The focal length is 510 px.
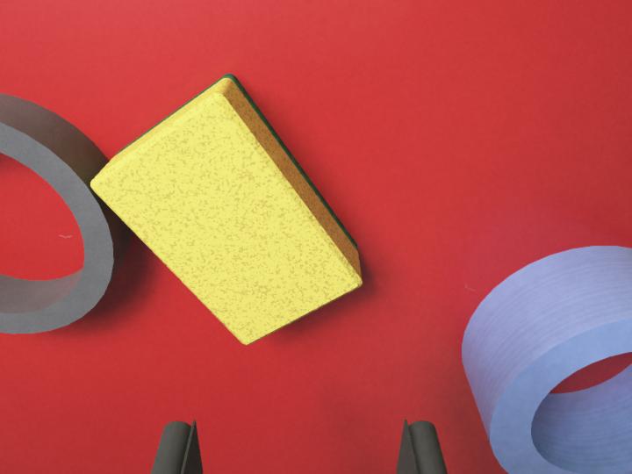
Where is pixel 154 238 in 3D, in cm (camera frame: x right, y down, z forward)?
(-6.0, 0.0, 18.7)

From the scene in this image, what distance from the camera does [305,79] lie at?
189 mm

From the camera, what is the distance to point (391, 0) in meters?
0.175

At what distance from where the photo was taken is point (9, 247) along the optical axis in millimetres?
225

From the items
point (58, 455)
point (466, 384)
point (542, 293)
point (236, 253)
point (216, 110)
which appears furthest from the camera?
point (58, 455)

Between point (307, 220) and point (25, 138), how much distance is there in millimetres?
102

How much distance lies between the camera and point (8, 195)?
0.212m

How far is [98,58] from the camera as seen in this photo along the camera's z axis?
18.5cm

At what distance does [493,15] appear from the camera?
0.584 ft

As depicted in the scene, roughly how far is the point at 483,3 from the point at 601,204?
3.96 inches

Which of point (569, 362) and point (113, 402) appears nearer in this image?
point (569, 362)

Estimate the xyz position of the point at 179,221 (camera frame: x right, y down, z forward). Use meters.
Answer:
(-0.049, -0.006, 0.184)

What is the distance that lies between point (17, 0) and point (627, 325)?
0.246 metres

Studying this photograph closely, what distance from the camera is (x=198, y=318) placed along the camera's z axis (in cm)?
24.6

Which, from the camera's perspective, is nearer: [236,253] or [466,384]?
[236,253]

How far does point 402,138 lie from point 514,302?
88mm

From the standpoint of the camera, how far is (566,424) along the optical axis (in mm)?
255
